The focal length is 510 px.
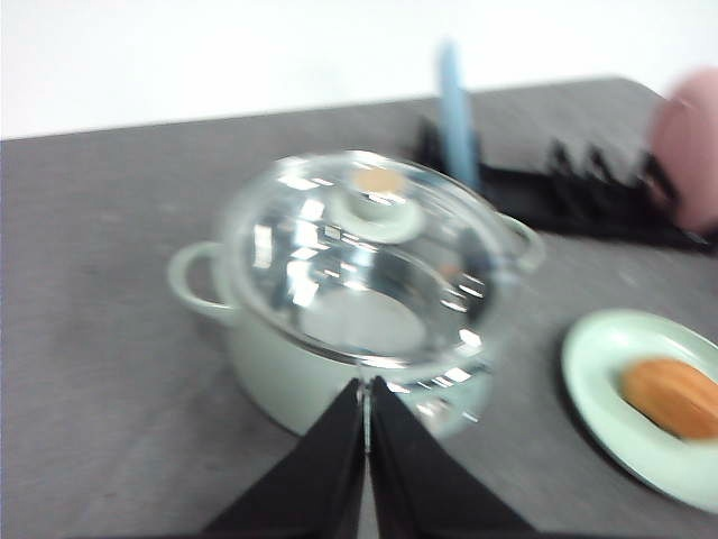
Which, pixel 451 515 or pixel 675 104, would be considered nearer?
pixel 451 515

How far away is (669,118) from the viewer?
0.675m

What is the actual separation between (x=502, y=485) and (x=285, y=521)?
15.87 inches

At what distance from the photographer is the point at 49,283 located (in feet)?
1.726

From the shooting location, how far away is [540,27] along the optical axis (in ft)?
3.131

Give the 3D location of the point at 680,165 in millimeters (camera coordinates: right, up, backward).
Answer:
(387, 130, -647)

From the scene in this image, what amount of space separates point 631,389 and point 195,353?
416mm

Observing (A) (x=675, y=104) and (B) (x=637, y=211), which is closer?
(A) (x=675, y=104)

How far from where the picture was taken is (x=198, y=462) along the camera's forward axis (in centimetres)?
41.1

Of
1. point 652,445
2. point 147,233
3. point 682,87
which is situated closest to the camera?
point 652,445

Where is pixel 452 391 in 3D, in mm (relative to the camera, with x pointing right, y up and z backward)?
(55, -86, -357)

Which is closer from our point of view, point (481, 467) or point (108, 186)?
point (481, 467)

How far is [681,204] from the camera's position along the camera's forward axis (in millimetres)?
648

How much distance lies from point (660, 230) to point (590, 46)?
54.7cm

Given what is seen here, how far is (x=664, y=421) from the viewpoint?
1.540 ft

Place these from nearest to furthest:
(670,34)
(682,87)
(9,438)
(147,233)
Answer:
(9,438), (147,233), (682,87), (670,34)

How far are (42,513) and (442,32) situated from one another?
844mm

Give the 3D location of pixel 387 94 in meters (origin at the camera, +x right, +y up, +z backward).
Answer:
(0.025, 0.310, -0.910)

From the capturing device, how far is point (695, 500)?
1.419ft

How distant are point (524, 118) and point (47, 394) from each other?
827mm

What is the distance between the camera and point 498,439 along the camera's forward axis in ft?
1.497

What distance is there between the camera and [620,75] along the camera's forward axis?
3.741 feet

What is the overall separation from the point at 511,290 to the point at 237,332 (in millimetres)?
216
